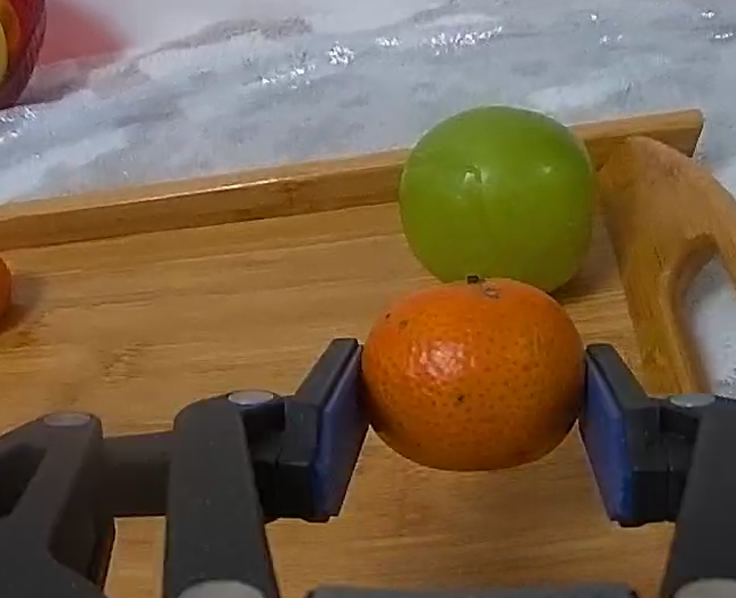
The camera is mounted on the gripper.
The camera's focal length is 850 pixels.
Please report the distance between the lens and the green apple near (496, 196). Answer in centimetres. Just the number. 23.4
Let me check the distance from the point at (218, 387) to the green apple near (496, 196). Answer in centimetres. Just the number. 10.4
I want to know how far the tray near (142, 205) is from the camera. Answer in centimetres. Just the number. 33.6
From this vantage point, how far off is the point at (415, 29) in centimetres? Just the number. 50.8
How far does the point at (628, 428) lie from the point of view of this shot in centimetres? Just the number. 10.4
